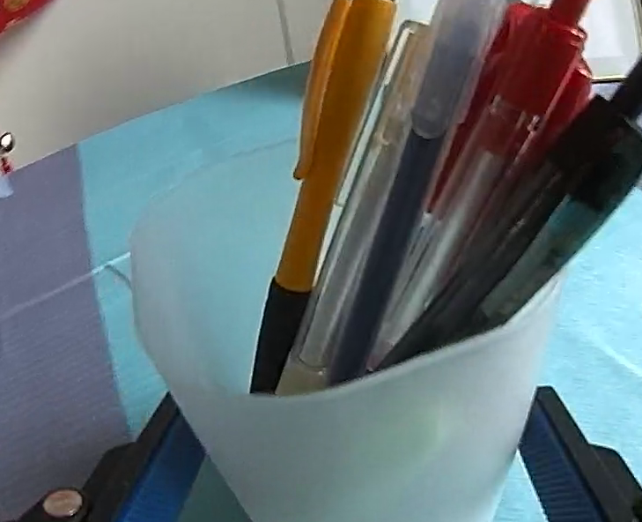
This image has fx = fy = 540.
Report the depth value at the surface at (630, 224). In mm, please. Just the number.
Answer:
216
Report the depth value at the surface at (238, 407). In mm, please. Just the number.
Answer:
66
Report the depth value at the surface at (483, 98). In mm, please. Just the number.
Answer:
70
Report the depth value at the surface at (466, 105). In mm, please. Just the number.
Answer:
71
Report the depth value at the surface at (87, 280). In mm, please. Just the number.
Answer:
250
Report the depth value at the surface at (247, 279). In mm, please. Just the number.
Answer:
120
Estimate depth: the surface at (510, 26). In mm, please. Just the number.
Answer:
66
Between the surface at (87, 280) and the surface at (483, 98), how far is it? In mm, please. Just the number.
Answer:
228
